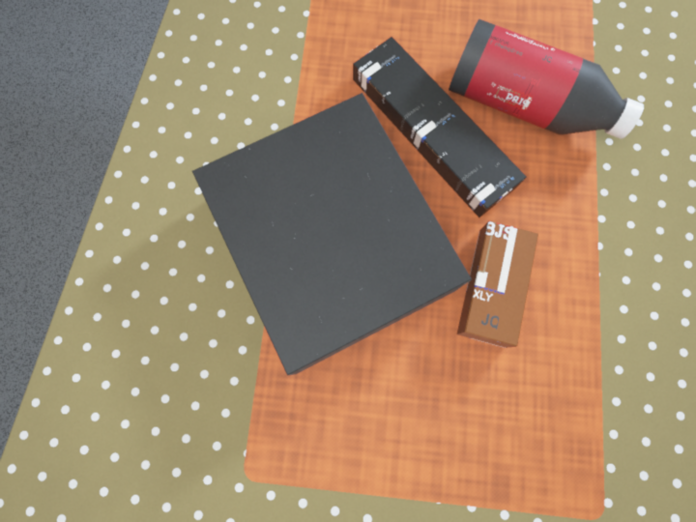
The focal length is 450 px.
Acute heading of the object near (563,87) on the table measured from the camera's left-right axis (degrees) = 25
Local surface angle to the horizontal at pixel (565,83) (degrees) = 24
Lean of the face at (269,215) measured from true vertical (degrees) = 90
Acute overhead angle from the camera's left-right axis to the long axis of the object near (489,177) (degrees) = 51
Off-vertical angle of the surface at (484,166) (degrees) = 90
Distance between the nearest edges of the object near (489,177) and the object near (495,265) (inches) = 0.4
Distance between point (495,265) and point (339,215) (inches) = 5.0
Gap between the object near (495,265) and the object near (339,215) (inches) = 0.3
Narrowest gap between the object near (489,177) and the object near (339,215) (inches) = 1.0
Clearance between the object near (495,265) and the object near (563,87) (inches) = 3.7
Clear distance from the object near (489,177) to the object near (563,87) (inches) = 0.2
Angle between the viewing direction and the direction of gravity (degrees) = 13
